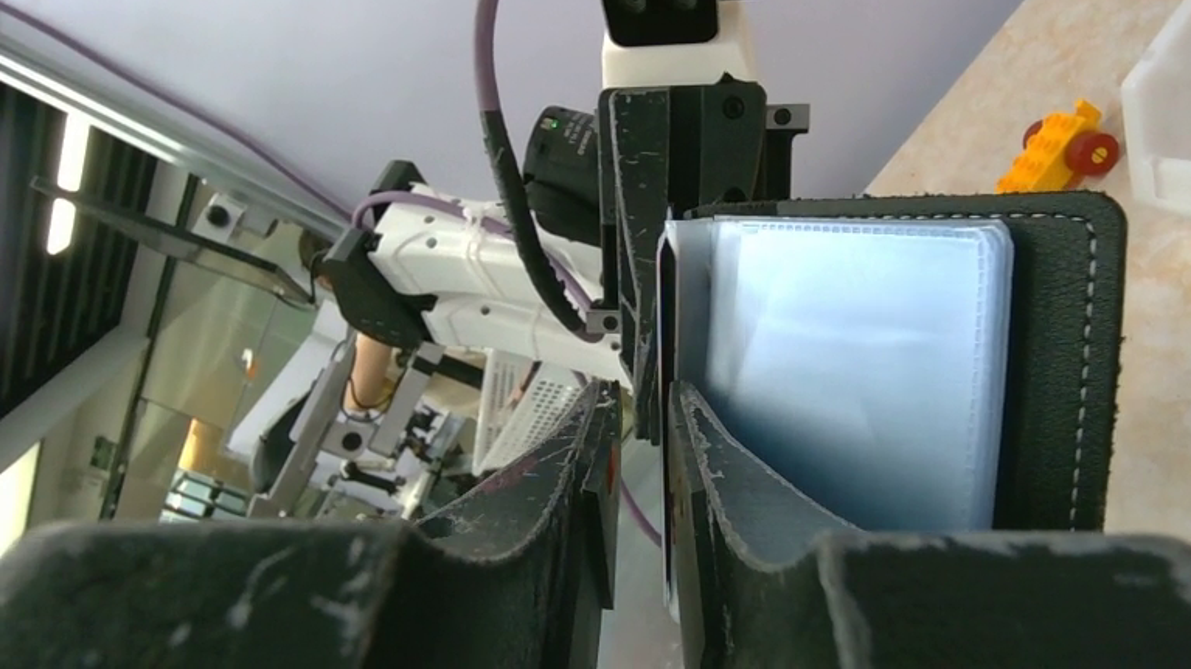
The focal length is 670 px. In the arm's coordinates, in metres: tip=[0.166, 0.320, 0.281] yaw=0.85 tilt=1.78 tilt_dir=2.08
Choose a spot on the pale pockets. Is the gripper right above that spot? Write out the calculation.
Pale pockets: at (854, 374)
Where the gripper would land: below the image
Gap right in the image ≈ 0.041 m
Gap up in the image ≈ -0.030 m (measured parallel to the ground, though from here the point appears above the landing spot)
Image right, in the arm's axes = (cos(yaw), sin(yaw)) = (cos(0.85), sin(0.85)) = (0.660, 0.751)
Image up, in the arm's axes = (-sin(yaw), cos(yaw)) = (-0.751, 0.660)
Move = gap right × image right + gap up × image up = 0.041 × (0.660, 0.751) + (-0.030) × (-0.751, 0.660) = (0.050, 0.011) m
Goal = tip + move = (0.166, 0.320) + (0.050, 0.011) = (0.216, 0.331) m
Length of the move = √(0.050² + 0.011²) = 0.051 m
Lined up (within 0.02 m)? 0.051 ≥ 0.02, so no
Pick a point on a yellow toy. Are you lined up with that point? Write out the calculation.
Yellow toy: at (1062, 146)
Where the gripper would land: below the image
Gap right in the image ≈ 0.130 m
Gap up in the image ≈ 0.293 m
Image right, in the arm's axes = (cos(yaw), sin(yaw)) = (cos(0.85), sin(0.85)) = (0.660, 0.751)
Image up, in the arm's axes = (-sin(yaw), cos(yaw)) = (-0.751, 0.660)
Move = gap right × image right + gap up × image up = 0.130 × (0.660, 0.751) + 0.293 × (-0.751, 0.660) = (-0.134, 0.291) m
Goal = tip + move = (0.166, 0.320) + (-0.134, 0.291) = (0.032, 0.611) m
Length of the move = √((-0.134)² + 0.291²) = 0.320 m
Lined up (within 0.02 m)? 0.320 ≥ 0.02, so no
